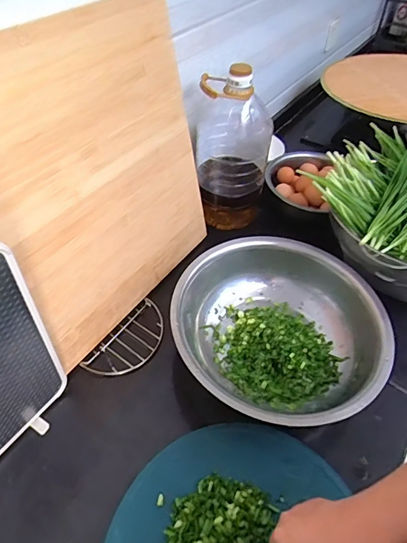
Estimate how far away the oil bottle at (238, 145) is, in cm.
84.7
